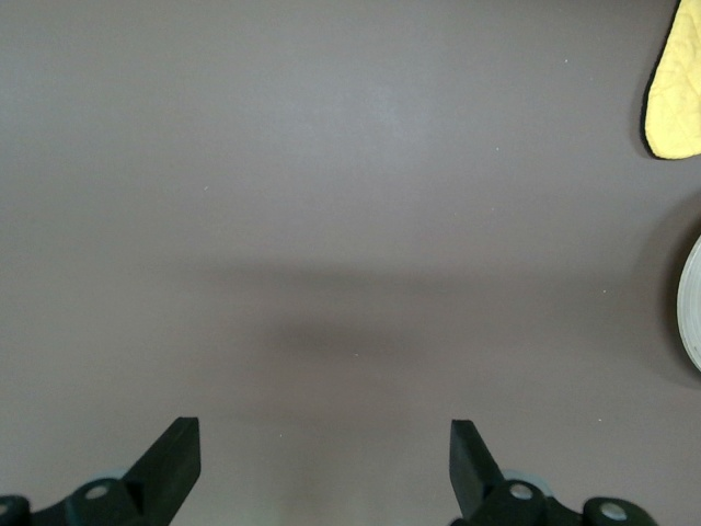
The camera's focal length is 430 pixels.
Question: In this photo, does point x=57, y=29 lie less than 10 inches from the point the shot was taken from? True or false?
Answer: False

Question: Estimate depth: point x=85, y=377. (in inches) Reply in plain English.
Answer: The depth of point x=85, y=377 is 23.1 inches.

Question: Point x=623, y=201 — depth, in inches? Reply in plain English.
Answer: From the lens, point x=623, y=201 is about 21.3 inches away.

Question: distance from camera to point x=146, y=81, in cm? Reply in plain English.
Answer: Looking through the camera, point x=146, y=81 is about 51.2 centimetres away.

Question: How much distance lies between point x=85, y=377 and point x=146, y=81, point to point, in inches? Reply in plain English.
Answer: distance from point x=85, y=377 to point x=146, y=81 is roughly 15.9 inches

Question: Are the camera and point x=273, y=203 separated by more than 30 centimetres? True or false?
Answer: True

